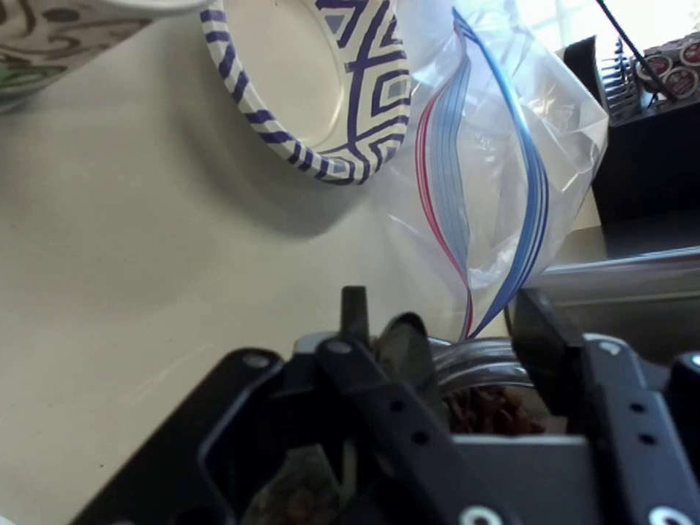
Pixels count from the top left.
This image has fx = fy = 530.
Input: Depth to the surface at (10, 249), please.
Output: 18.9 cm
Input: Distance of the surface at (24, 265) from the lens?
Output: 19.2 cm
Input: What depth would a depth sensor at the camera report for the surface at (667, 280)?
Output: 40.5 cm
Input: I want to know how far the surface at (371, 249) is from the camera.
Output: 34.3 cm
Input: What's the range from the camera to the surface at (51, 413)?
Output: 19.2 cm
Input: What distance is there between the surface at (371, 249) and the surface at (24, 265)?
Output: 20.0 cm
